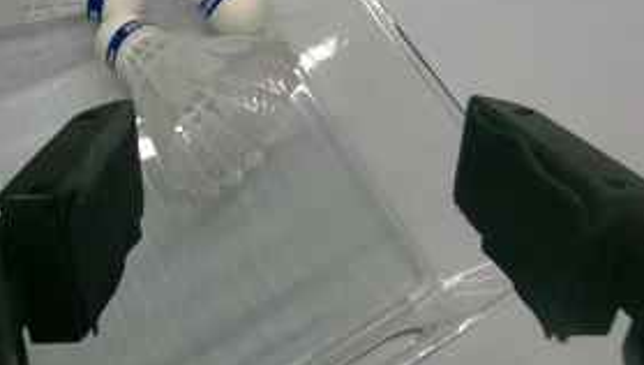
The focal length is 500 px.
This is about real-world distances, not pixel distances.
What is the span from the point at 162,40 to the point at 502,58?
160 mm

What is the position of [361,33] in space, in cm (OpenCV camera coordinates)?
(1.8, -7.1, 23.7)

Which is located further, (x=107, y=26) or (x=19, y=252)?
(x=107, y=26)

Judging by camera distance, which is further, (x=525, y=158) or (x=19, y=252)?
(x=525, y=158)

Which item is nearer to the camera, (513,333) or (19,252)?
(19,252)

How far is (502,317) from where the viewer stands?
0.683ft

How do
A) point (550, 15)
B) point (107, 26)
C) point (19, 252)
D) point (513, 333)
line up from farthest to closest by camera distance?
1. point (550, 15)
2. point (513, 333)
3. point (107, 26)
4. point (19, 252)

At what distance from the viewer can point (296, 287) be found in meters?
0.20

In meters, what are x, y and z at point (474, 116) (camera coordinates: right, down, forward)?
(0.030, -0.013, 0.102)

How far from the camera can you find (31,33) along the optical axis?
0.21 m

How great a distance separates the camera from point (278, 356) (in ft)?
0.62

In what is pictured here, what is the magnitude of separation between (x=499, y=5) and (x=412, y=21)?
0.05 metres

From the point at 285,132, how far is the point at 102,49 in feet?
0.27

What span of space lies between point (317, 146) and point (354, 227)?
3.7cm

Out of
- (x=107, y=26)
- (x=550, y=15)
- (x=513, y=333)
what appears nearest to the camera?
(x=107, y=26)

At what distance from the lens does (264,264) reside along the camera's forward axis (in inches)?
7.73

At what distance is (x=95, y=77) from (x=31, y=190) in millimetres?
156

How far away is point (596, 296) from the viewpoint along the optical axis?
0.08 metres

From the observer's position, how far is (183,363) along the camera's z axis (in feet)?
0.59

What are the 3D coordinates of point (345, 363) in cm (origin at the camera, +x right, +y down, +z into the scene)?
(0.8, 6.7, 19.2)

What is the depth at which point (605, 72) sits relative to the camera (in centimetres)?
25.4

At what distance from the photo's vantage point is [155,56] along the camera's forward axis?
0.17 meters

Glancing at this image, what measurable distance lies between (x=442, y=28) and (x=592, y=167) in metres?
0.18
